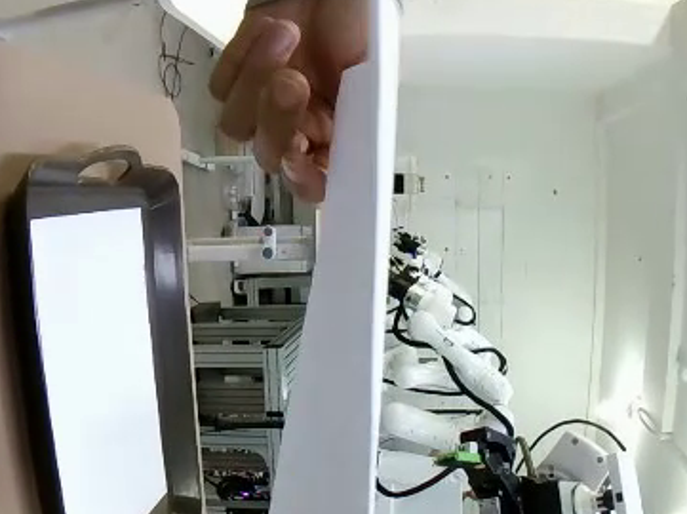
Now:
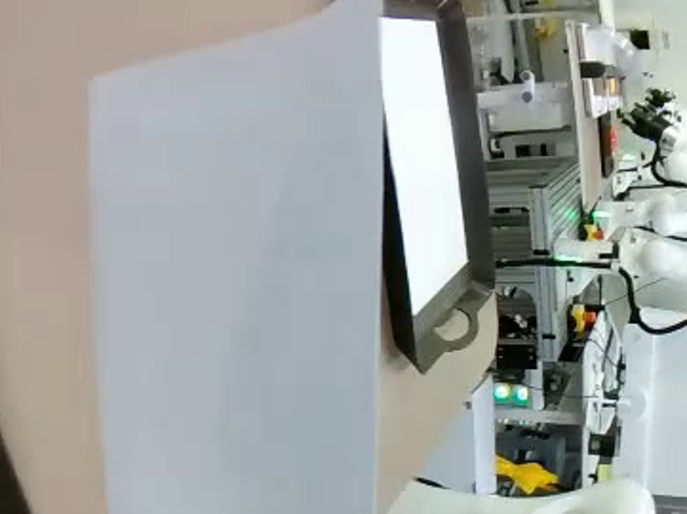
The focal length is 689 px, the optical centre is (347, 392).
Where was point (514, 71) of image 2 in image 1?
[264, 211]
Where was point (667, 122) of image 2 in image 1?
[412, 279]
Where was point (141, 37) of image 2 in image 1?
out of view
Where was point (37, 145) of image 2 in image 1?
out of view
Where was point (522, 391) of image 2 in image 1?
out of view
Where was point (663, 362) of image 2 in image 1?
out of view
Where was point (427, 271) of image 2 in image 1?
out of view
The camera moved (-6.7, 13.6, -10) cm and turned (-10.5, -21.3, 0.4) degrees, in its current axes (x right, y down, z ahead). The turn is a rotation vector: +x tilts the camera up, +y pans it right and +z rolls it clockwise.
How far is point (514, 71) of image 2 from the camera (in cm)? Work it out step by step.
In image 1: (264, 211)
Lens distortion: too large to triangulate
Estimated depth ≈ 406.1 cm
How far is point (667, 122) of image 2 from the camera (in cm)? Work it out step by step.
In image 1: (412, 279)
Lens distortion: too large to triangulate
Estimated depth ≈ 211.9 cm
